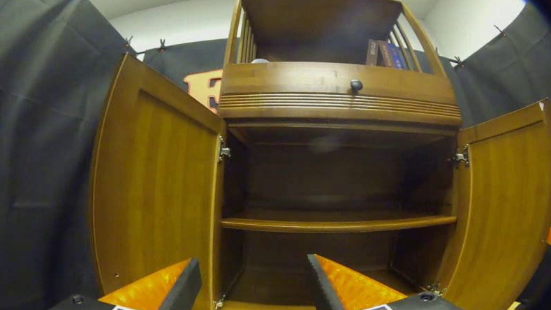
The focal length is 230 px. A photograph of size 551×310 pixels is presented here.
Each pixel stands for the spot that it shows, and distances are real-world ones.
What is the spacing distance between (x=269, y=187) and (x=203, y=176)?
37.8 centimetres

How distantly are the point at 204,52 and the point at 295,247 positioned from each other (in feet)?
3.97

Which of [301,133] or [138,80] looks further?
[301,133]

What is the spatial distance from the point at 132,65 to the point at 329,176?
66.6 centimetres

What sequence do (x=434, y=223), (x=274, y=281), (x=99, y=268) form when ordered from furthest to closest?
(x=274, y=281)
(x=434, y=223)
(x=99, y=268)

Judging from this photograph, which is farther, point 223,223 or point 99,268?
point 223,223

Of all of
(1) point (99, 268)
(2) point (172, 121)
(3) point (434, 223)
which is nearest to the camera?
(1) point (99, 268)

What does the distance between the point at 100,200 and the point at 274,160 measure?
23.36 inches

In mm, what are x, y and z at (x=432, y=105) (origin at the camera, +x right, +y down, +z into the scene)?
(373, -133, 419)

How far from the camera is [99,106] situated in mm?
827

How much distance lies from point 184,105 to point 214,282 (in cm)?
38.9

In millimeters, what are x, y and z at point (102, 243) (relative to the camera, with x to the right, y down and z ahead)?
(-163, 96, 150)

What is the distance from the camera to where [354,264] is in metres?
0.71

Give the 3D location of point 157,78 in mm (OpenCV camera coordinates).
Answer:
(-142, -108, 232)

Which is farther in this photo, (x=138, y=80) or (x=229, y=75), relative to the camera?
(x=229, y=75)

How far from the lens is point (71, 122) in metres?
0.65

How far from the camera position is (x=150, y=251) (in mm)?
220

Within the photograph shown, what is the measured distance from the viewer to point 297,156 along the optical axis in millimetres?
730

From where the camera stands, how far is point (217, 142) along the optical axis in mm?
415

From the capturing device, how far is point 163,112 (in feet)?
0.83

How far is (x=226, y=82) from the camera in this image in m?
0.47

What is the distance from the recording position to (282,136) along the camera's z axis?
566 mm

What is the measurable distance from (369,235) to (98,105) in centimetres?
135.8
